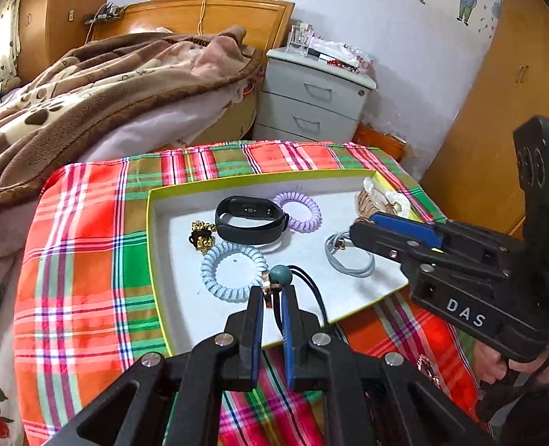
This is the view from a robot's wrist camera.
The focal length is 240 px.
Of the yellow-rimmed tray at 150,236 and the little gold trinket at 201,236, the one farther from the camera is the little gold trinket.
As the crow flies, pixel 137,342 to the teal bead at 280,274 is one hundred seventeen millimetres.
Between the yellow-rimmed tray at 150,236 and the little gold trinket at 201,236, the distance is forty-three millimetres.
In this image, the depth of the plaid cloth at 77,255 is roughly one hundred fifty-seven millimetres.
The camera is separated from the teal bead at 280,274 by one hundred twenty-one millimetres.
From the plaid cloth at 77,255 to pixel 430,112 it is one thousand five hundred sixteen millimetres.
